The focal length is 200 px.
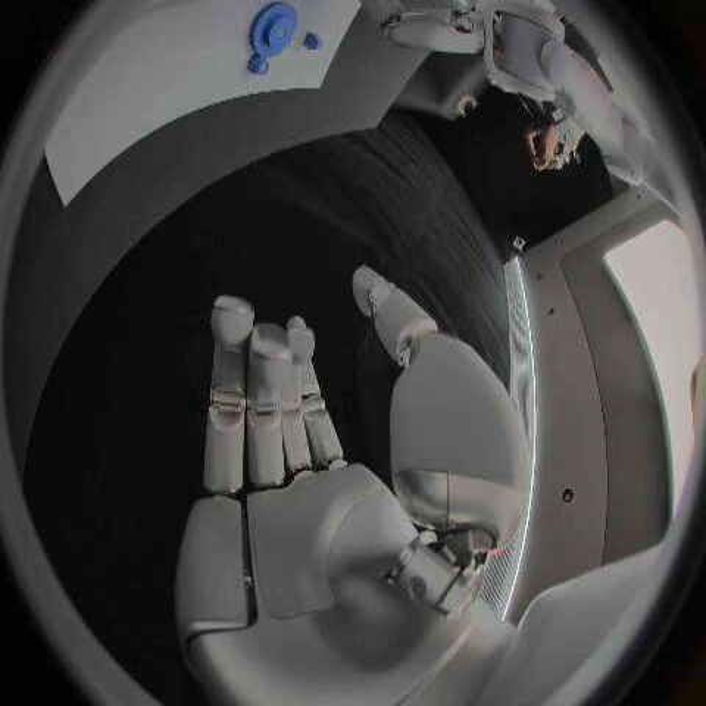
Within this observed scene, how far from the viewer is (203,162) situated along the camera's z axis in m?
0.182

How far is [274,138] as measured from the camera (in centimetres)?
26.7

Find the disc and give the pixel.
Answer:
[275, 25]
